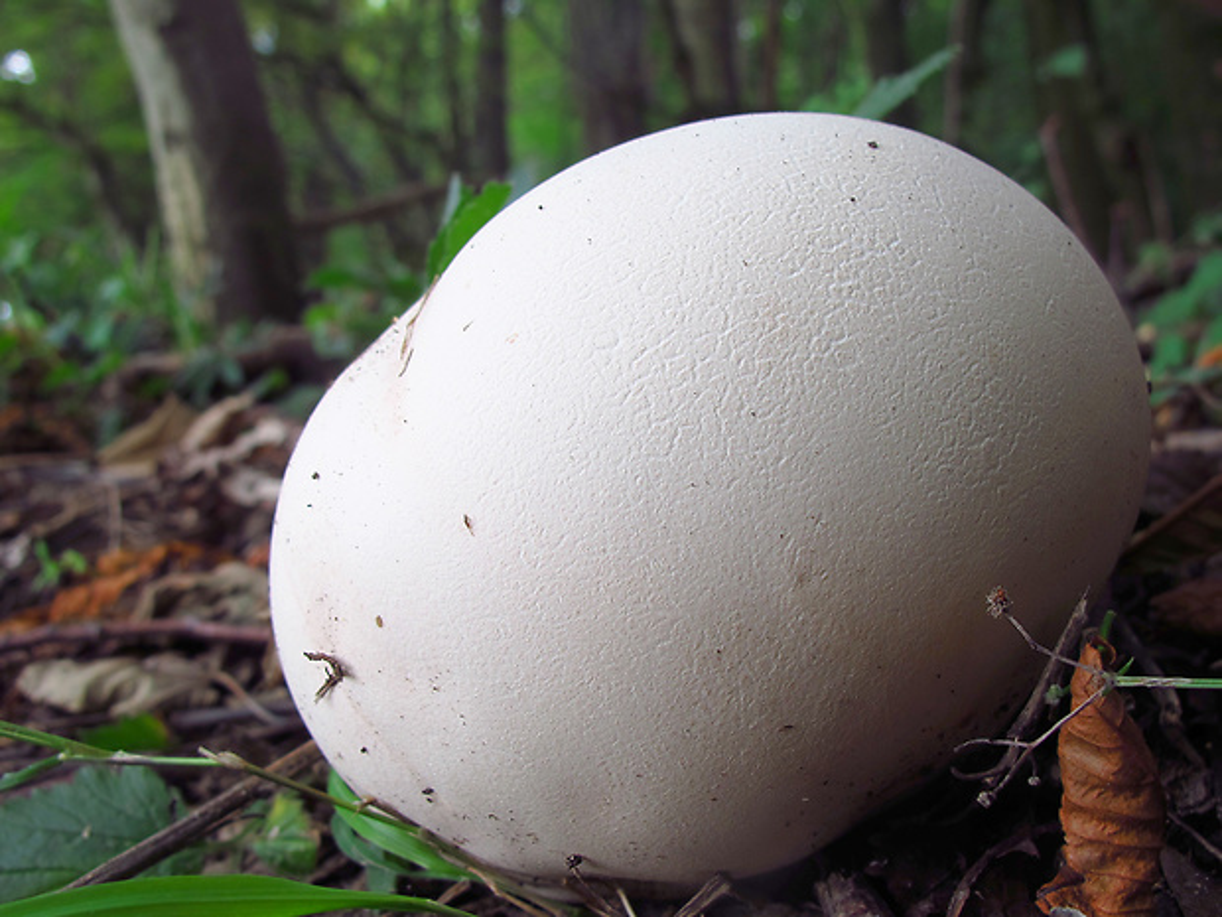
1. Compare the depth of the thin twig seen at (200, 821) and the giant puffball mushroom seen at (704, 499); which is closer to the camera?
giant puffball mushroom
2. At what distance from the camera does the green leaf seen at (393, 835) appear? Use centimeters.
34.2
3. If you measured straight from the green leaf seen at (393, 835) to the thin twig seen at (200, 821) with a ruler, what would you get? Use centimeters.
6.1
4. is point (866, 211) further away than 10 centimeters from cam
Yes.
